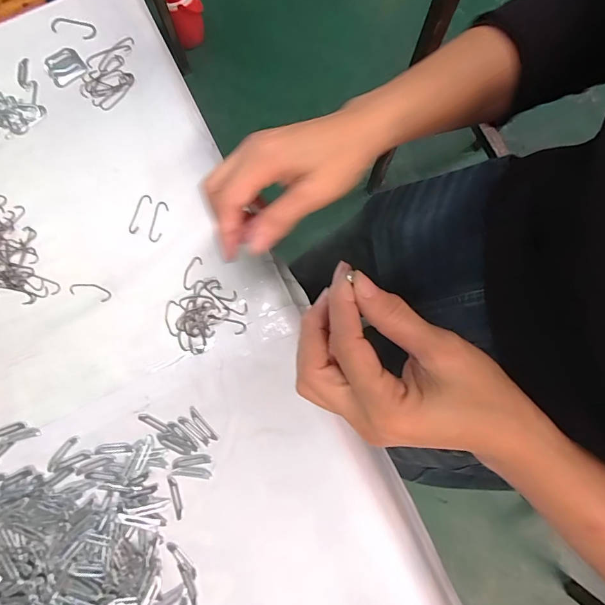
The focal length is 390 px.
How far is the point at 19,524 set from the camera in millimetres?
316

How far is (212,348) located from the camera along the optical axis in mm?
348

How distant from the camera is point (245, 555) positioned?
0.323 meters

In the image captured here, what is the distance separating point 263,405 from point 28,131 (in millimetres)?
366

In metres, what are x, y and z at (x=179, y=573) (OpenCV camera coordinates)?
(-0.100, 0.217, 0.321)

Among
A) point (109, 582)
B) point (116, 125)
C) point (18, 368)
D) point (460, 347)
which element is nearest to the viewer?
point (460, 347)

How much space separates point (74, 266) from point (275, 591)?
1.087ft

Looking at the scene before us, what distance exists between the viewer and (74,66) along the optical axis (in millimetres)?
388

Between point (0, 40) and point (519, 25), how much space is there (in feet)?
1.637

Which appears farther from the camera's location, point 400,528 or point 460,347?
point 400,528

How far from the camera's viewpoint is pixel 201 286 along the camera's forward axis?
1.176ft

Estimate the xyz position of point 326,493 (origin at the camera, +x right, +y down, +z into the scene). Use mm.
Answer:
(19, 159, 334)

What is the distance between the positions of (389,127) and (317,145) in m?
0.057

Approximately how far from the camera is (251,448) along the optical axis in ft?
1.101

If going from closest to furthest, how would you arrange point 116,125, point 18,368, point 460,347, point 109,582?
point 460,347 < point 109,582 < point 18,368 < point 116,125

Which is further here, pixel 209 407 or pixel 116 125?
pixel 116 125

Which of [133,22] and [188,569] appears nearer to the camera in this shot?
[188,569]

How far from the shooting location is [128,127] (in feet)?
1.262

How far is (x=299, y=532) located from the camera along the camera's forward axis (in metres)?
0.329

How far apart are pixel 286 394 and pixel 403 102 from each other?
248 mm

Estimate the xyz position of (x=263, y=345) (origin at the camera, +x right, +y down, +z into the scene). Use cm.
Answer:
(-3.6, 3.8, 35.2)

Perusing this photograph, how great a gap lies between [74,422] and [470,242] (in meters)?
0.392

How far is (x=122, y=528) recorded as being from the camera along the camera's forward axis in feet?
1.046
